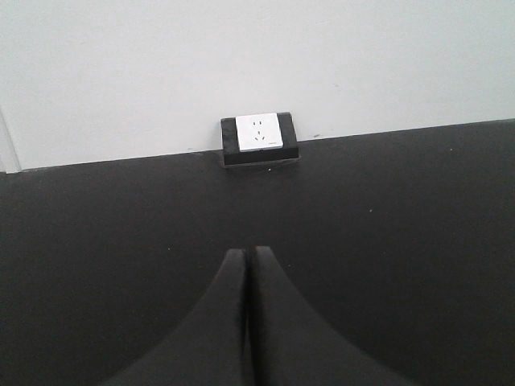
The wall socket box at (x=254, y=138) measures 14.3 centimetres across.
